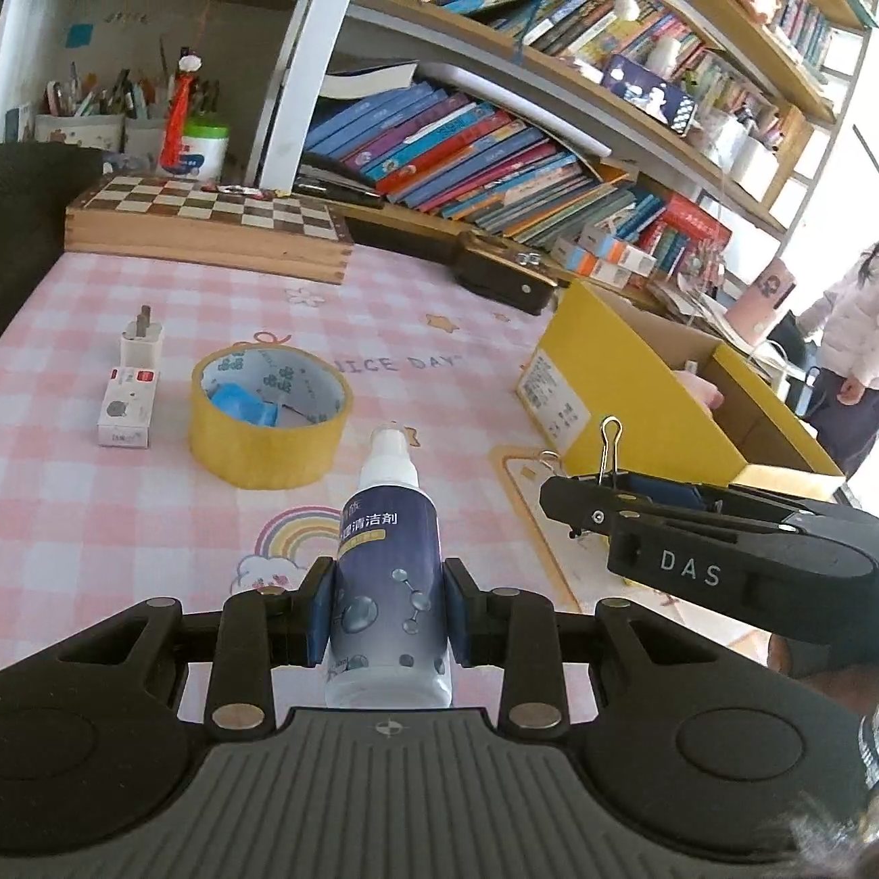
Of the two, the wooden chessboard box @ [158, 218] and the white bottle @ [387, 630], the farther is the wooden chessboard box.
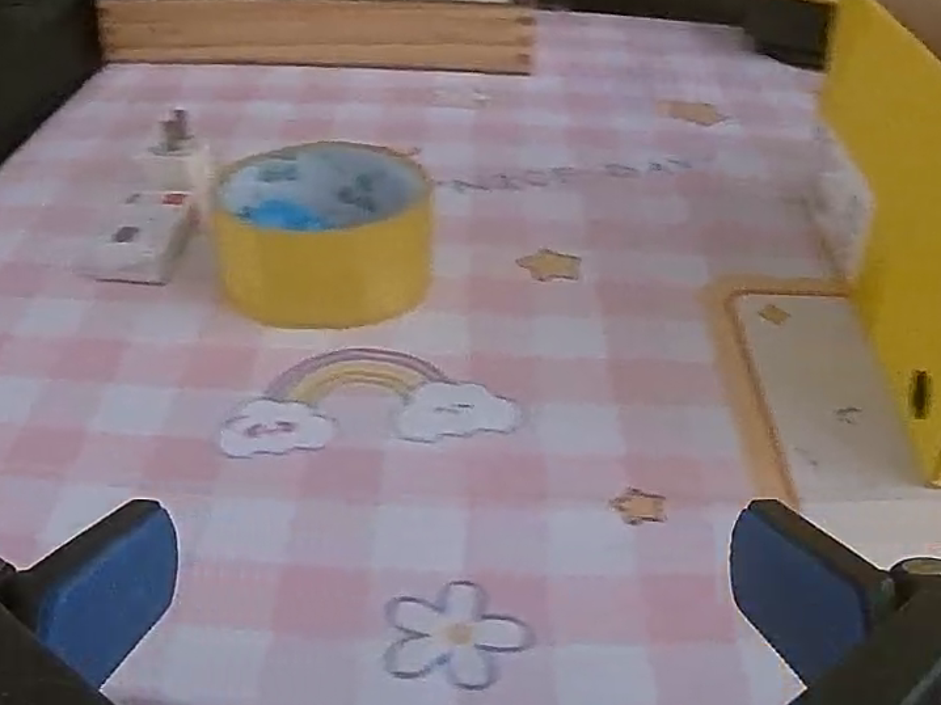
Of the two, the wooden chessboard box @ [459, 9] and the gold tape roll @ [350, 275], the farther is the wooden chessboard box.
